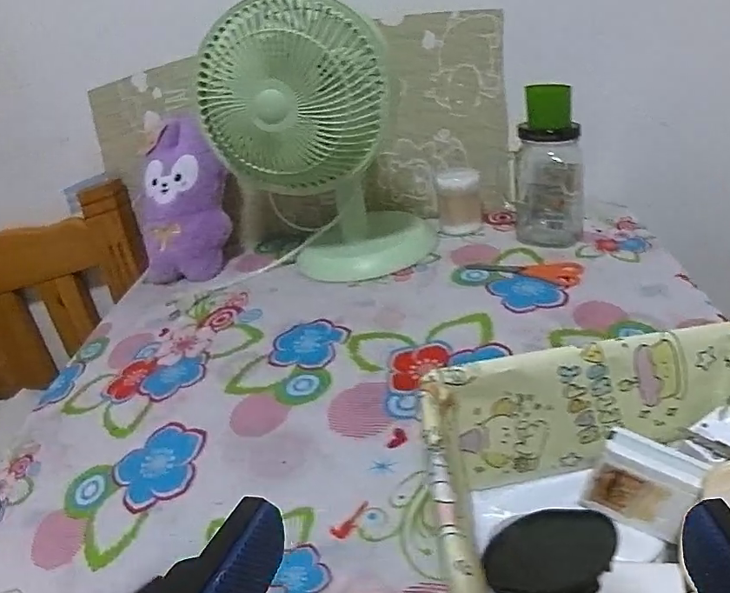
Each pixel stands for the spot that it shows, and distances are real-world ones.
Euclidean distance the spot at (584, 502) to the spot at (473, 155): 54.5cm
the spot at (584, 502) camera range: 23.8cm
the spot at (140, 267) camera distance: 78.3cm
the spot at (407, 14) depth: 61.9cm
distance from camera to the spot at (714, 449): 21.3cm
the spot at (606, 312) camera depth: 45.5cm
